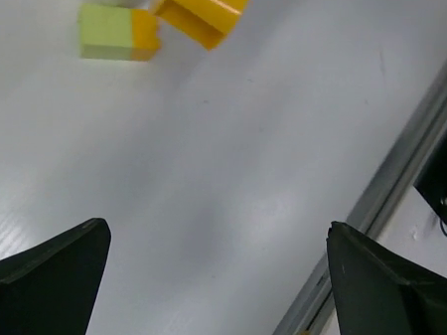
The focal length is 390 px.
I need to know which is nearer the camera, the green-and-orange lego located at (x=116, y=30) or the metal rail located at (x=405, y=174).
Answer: the green-and-orange lego
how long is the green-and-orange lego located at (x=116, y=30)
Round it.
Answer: about 2 inches
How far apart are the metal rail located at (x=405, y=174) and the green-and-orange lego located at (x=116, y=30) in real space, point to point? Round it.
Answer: about 14 inches
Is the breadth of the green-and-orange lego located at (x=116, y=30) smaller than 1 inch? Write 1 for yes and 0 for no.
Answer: 0
